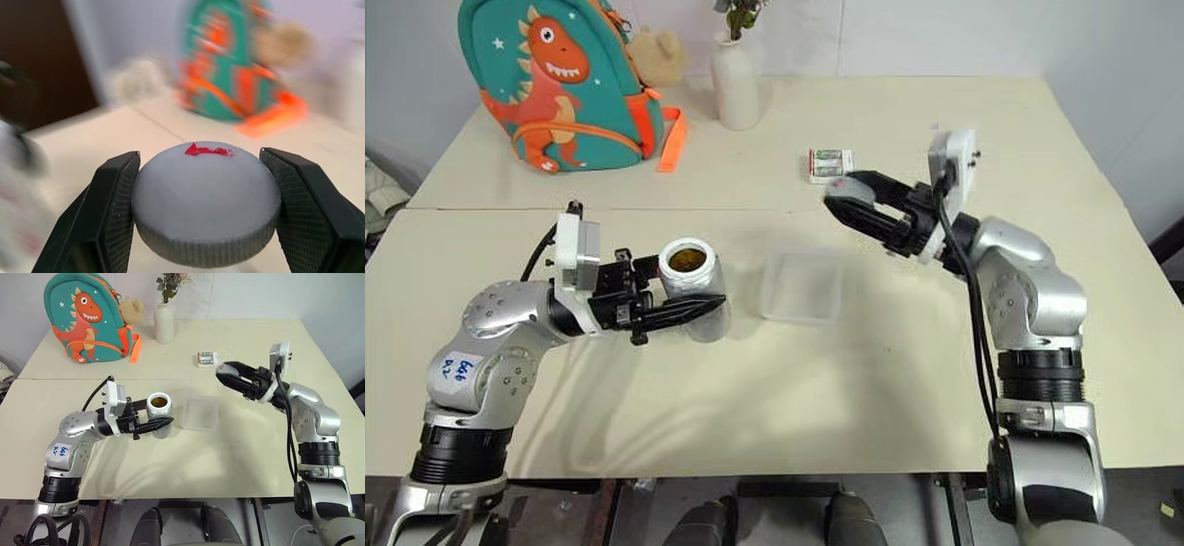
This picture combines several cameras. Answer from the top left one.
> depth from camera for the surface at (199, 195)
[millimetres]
77 mm.
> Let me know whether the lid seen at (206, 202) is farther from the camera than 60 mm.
Yes.
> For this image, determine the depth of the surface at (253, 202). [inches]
2.9 in.
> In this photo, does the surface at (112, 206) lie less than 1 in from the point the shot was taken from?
No.
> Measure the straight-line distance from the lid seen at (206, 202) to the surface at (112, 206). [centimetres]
2.6 cm.
